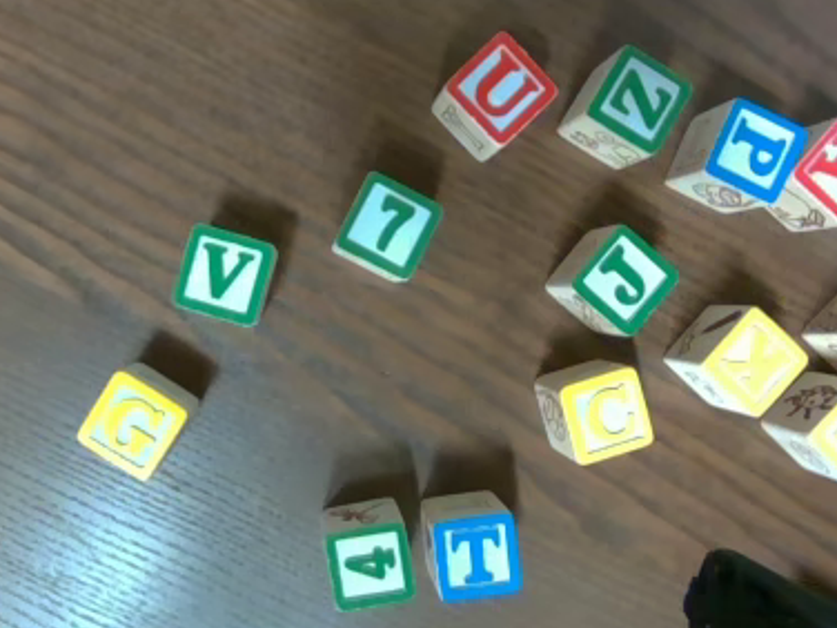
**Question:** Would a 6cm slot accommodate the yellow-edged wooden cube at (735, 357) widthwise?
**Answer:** Yes

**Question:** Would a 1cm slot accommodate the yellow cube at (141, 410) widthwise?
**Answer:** No

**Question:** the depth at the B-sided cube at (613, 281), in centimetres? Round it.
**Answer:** I'd say 26cm.

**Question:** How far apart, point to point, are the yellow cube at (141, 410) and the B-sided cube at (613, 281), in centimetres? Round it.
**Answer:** They're about 18cm apart.

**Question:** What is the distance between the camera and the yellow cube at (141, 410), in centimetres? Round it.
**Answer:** It's roughly 26cm from the lens.

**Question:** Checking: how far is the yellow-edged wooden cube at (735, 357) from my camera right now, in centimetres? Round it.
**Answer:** About 26cm.

